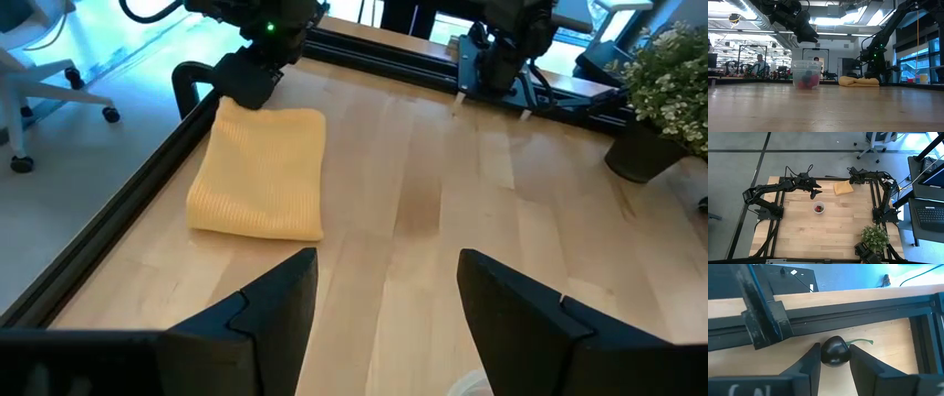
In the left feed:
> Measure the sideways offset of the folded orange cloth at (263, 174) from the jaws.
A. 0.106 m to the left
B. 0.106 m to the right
A.
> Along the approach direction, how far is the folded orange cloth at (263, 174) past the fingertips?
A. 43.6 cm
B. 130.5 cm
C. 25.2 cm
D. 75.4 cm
C.
